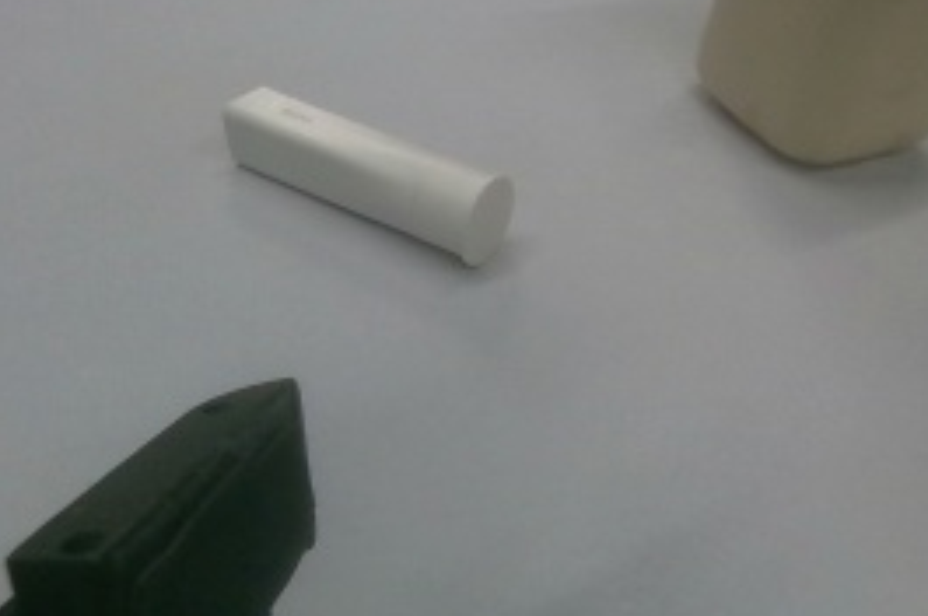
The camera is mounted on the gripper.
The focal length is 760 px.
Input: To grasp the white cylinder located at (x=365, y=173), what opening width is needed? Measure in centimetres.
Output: 2.5 cm
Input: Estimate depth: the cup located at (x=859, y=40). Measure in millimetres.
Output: 238 mm
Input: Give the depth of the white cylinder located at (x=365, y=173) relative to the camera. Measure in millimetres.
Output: 210 mm
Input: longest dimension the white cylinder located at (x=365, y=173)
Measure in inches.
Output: 3.5 in
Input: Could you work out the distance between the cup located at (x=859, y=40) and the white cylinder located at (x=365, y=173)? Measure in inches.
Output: 6.3 in
